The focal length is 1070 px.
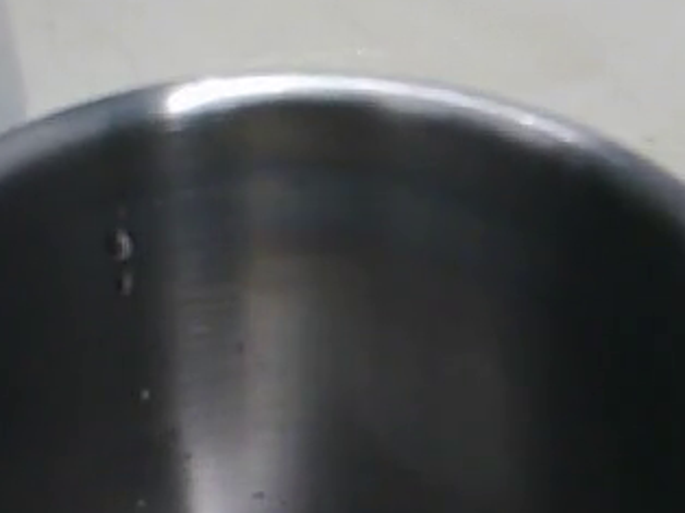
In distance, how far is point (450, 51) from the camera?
0.932ft

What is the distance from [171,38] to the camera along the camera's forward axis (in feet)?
0.918

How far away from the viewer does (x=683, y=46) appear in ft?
0.962

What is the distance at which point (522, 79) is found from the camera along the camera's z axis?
27.4 cm

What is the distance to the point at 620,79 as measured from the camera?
277mm

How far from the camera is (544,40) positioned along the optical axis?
0.292 m

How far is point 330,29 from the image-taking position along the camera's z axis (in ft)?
0.950

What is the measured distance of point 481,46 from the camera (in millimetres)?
287
